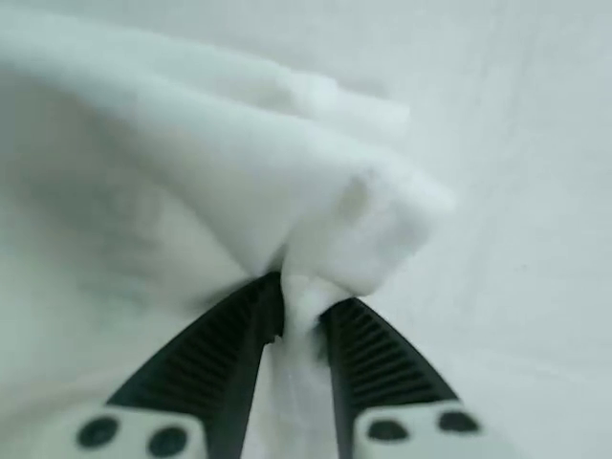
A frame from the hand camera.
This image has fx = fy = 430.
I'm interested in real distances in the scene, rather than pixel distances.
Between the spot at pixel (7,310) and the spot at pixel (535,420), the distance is 0.164 metres.
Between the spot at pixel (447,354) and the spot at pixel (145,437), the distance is 0.089 metres.
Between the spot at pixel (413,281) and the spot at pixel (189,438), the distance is 0.074 metres.
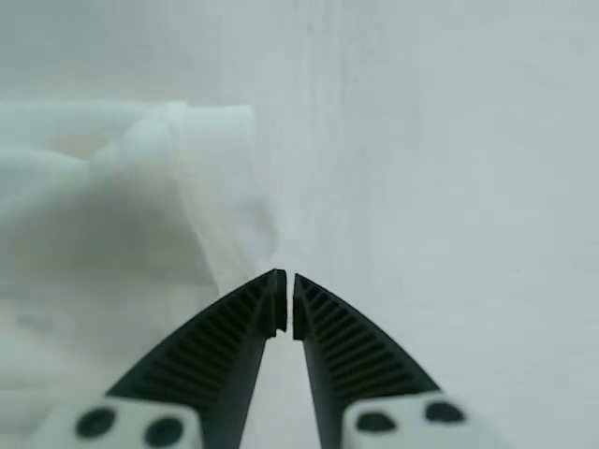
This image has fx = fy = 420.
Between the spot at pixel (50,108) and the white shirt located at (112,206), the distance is 0.035 metres.
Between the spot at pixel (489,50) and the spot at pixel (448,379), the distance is 0.120 metres.
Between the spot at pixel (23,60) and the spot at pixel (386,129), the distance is 0.110 metres.
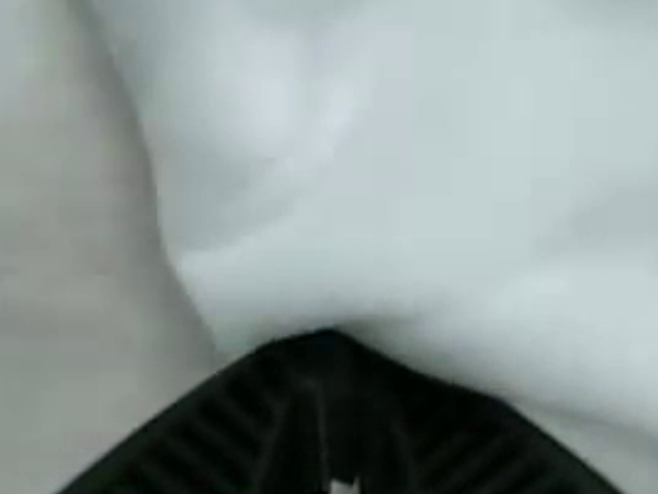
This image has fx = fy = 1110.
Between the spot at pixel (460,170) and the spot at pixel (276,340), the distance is 0.028 metres.
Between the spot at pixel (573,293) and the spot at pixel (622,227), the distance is 0.010 metres.
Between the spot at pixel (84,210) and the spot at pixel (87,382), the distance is 0.025 metres.
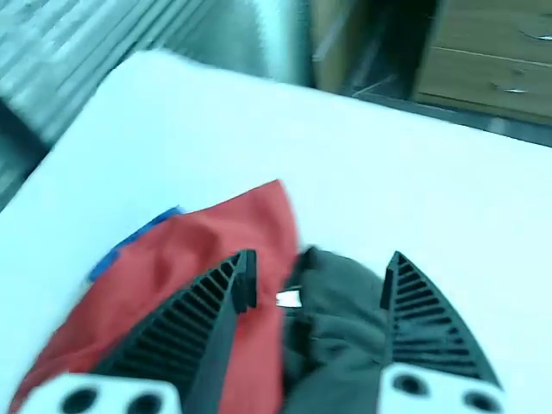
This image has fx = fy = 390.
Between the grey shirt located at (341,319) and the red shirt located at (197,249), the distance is 0.126 metres.
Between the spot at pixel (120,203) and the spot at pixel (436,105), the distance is 1.156 metres.
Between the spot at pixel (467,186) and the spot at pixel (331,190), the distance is 0.130 metres.
